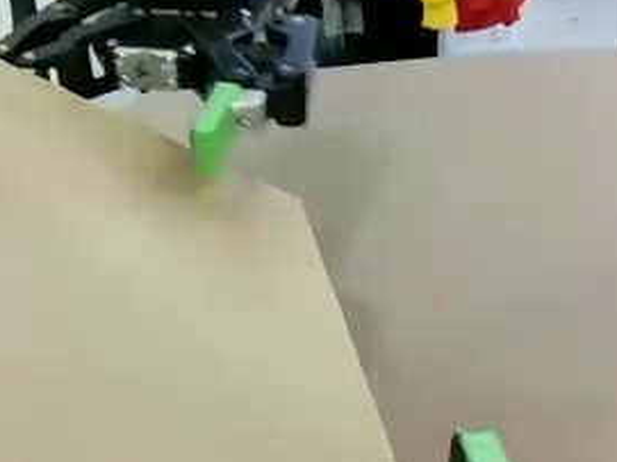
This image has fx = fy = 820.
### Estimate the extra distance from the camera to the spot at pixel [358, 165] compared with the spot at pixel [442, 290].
0.159 metres

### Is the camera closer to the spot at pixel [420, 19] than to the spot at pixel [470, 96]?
No

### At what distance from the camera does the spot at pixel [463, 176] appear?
0.574 metres

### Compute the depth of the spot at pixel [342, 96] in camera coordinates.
0.751 metres

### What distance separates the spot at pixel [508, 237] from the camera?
0.493 metres

